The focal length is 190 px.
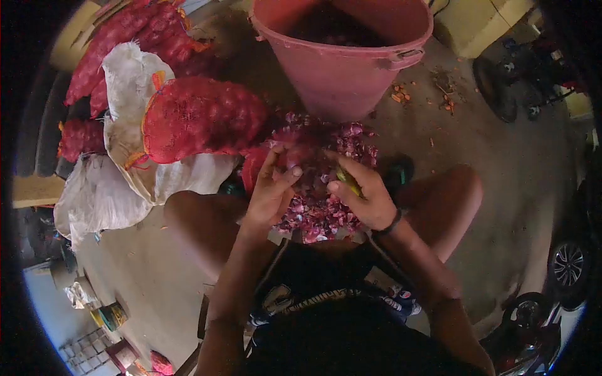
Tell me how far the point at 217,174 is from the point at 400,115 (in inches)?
34.73

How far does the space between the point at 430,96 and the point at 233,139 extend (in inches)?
39.03

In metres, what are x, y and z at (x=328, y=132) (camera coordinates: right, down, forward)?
(0.078, -0.241, 0.742)

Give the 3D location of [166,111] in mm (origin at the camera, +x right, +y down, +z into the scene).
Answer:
(-357, -204, 353)

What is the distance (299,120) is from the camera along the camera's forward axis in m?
0.818

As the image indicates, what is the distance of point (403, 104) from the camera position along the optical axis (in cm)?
79.8

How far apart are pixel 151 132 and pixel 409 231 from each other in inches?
23.34

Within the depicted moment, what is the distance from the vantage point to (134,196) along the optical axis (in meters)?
0.789

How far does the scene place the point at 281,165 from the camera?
31.8 centimetres

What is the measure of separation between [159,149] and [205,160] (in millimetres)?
291

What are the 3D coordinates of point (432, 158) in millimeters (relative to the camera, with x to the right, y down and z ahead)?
(597, -171, 787)

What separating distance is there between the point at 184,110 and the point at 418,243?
0.570 m

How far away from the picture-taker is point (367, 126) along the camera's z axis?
80.3 centimetres

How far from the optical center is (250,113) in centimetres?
57.4

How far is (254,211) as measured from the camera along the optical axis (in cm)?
31.0

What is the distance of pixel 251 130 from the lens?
0.608 metres

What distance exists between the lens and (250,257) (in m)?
0.315
